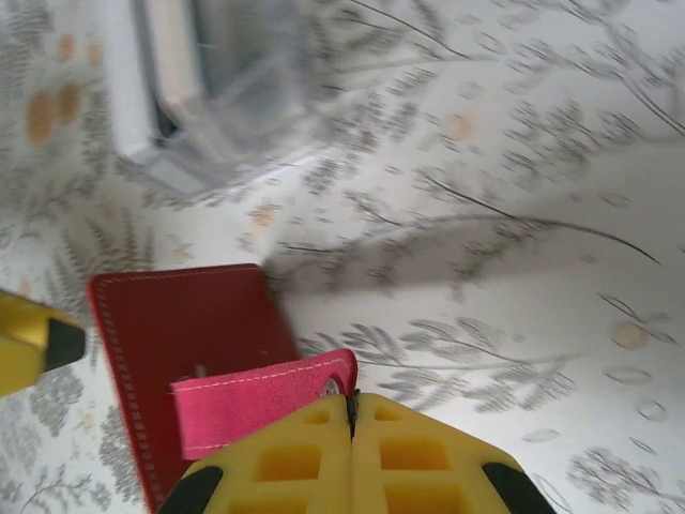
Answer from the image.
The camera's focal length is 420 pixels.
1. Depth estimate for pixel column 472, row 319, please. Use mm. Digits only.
151
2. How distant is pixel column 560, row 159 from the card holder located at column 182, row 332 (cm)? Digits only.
14.0
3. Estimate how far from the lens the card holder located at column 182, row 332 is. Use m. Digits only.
0.144
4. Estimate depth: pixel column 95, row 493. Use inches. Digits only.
10.7
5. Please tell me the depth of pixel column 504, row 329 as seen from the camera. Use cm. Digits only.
14.5
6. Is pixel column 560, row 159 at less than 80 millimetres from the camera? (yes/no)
no
